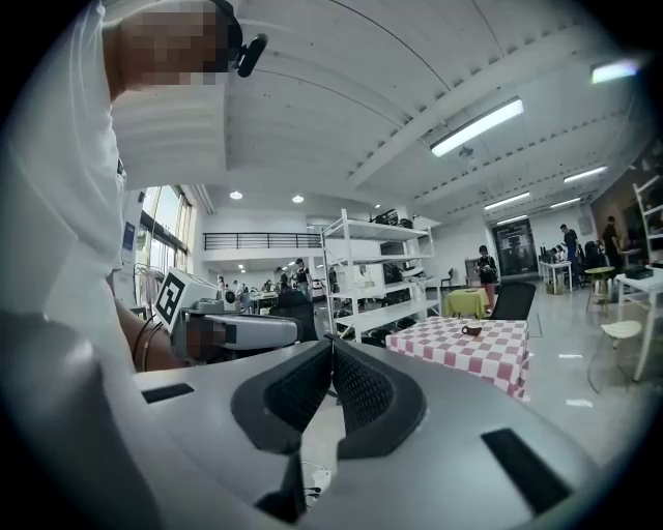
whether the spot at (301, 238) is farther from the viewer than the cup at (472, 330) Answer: Yes.
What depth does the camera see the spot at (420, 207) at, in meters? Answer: Around 3.605 m.
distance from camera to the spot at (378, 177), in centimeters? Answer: Looks like 255.2 cm.
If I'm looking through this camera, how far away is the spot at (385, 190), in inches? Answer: 116.5 in.
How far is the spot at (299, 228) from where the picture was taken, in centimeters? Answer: 811.1 cm or so.
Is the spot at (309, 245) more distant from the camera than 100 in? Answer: Yes.
